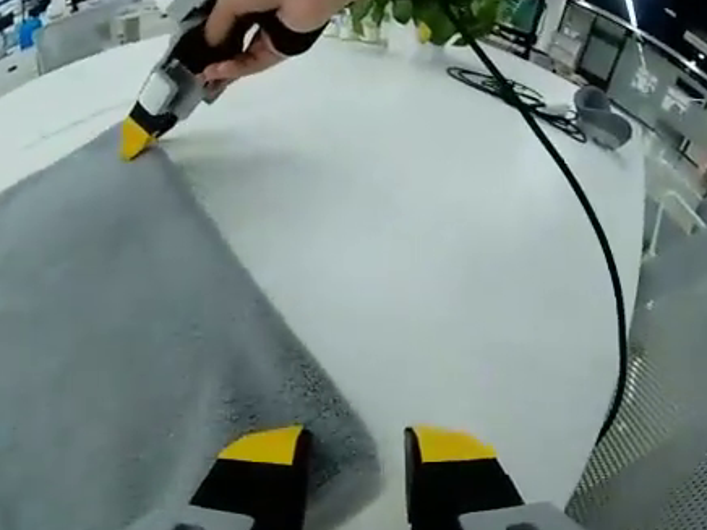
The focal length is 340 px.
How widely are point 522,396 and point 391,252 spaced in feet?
0.373

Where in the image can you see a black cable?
(604,242)

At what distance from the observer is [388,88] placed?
45.1cm

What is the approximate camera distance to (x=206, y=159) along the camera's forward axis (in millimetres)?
257

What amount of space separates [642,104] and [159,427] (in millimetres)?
6615

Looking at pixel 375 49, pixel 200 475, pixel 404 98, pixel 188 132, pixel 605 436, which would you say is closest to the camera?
pixel 200 475

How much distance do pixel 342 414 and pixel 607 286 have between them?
232 mm

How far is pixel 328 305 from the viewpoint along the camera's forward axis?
175 mm

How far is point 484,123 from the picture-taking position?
415mm

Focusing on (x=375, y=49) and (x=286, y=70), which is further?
(x=375, y=49)

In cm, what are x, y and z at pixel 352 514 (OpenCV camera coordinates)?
(-0.2, 9.5, 10.7)

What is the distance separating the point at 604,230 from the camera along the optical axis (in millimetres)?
284

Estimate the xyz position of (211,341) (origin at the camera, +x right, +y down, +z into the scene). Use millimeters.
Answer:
(-67, 35, 151)

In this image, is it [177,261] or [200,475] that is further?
[177,261]

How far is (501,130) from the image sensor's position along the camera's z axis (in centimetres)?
41.4

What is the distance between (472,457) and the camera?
8.4cm

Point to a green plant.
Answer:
(440, 0)

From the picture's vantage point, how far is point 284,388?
140mm

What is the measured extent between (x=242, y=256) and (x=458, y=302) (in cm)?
12.5

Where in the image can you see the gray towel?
(75, 333)

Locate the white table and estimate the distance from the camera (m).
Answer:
[432,252], 0.215 m
